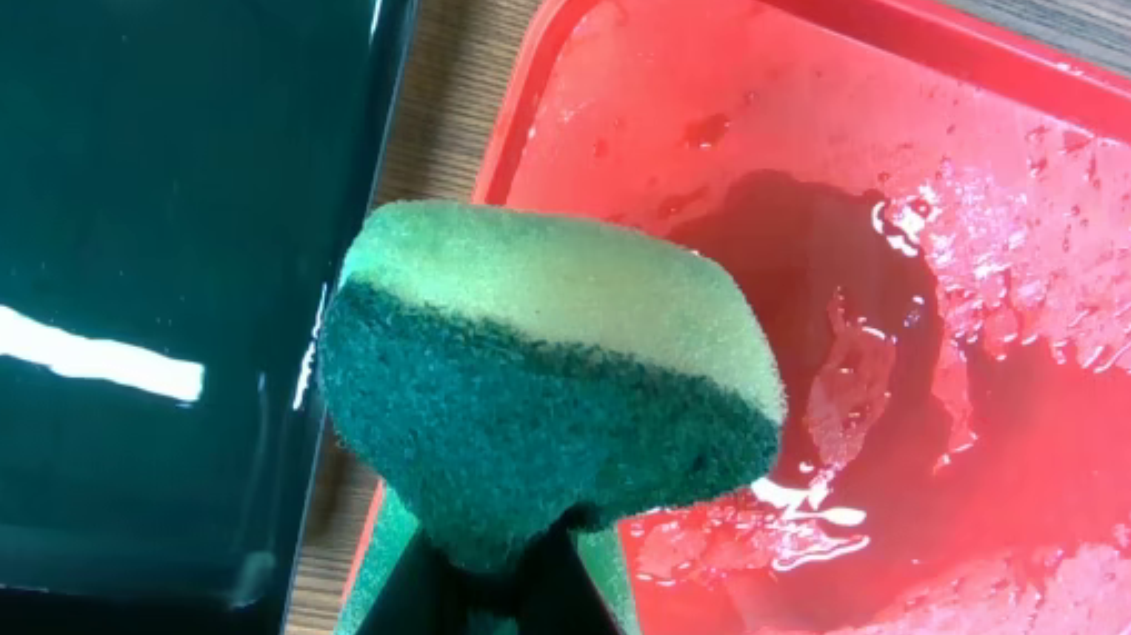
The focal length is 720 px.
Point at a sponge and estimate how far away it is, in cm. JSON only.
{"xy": [554, 391], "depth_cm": 7.2}
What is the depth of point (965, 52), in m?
0.213
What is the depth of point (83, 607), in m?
0.268
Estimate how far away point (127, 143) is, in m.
0.206
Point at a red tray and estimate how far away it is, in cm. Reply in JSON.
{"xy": [934, 185], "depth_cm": 24.1}
